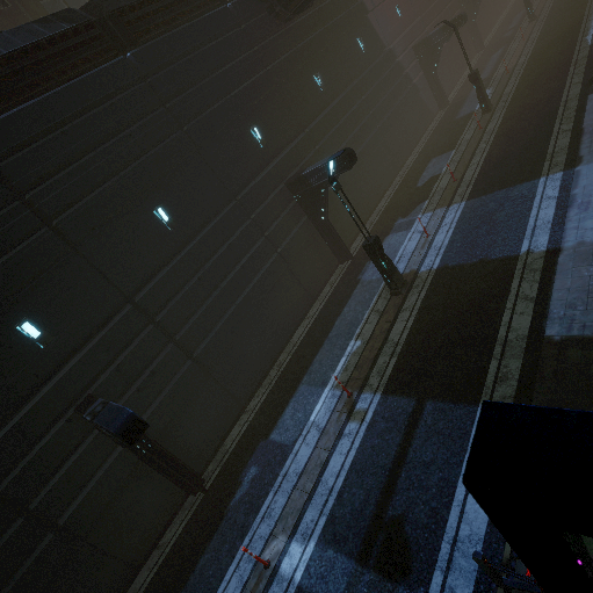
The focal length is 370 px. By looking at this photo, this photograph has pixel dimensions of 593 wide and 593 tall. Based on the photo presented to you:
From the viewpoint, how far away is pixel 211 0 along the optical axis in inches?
639

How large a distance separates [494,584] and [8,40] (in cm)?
1808

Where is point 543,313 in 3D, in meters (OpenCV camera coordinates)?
(6.42, 0.46, 9.69)

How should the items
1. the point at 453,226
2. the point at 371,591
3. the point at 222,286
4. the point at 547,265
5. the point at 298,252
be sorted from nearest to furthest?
the point at 371,591 < the point at 547,265 < the point at 222,286 < the point at 453,226 < the point at 298,252

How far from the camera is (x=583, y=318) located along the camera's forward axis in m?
8.95

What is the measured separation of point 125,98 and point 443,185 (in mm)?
14582

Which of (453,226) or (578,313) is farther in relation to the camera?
(453,226)

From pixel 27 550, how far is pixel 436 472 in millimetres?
10593

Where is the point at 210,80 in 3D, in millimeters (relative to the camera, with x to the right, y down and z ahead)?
(-3431, -8608, 14919)

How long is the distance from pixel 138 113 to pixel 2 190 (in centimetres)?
509

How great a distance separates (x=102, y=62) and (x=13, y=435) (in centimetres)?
1214

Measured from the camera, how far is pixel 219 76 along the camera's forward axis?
1525 cm

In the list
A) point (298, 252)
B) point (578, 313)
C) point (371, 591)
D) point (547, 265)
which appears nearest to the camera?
point (371, 591)

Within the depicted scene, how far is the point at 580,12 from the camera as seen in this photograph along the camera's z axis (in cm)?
2604

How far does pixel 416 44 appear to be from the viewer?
86.4 ft

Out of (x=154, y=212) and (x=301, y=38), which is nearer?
(x=154, y=212)

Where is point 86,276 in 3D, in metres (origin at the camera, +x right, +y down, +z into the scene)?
(-6.45, -0.60, 11.36)

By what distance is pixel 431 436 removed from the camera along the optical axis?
29.5 ft

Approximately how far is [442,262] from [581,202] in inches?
177

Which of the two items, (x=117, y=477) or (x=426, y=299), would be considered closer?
(x=117, y=477)

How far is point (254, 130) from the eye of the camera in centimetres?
1622

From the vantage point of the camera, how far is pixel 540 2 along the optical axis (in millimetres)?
34921

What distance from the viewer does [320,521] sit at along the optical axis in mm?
9020
